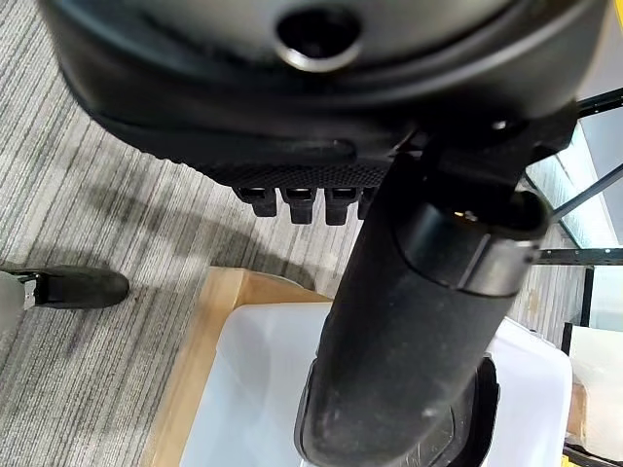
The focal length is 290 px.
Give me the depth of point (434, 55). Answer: about 4.7cm
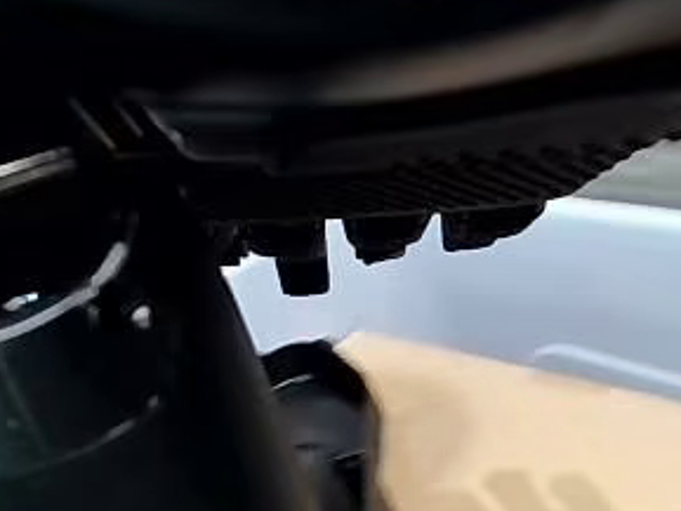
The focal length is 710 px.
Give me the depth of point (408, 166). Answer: about 6.6cm
